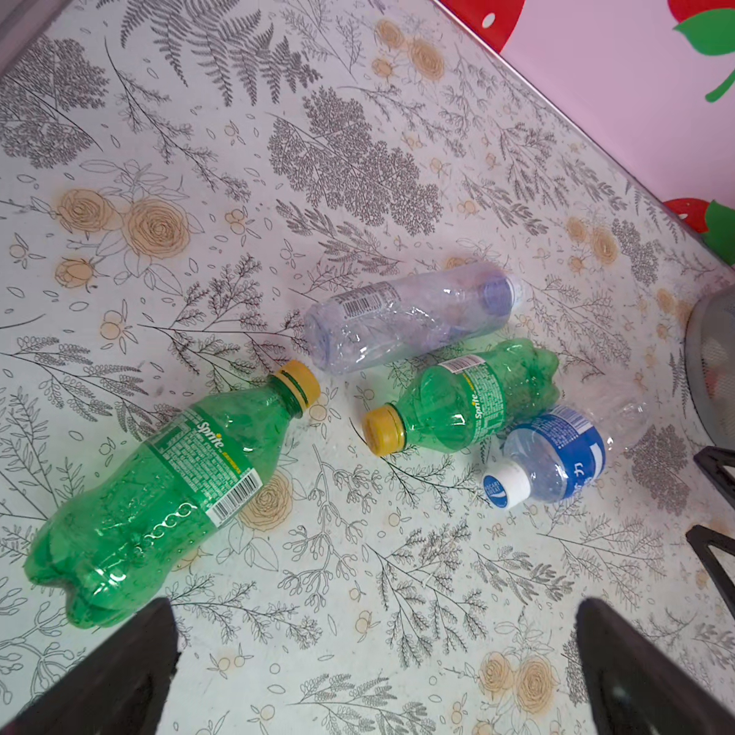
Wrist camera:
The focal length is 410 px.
How far is the blue-labelled bottle @ x=557, y=454 from where the picture was taken? [millimetres] Just the number.
=> 304
What's the grasp width for the smaller green bottle @ x=471, y=396? [millimetres] Just the number.
=> 58
Is it the larger green bottle @ x=165, y=491 or the smaller green bottle @ x=471, y=396 that's closer to the camera?
=> larger green bottle
What's the distance to the bench @ x=0, y=267 from the camera position? [millimetres] Just the number.
=> 239
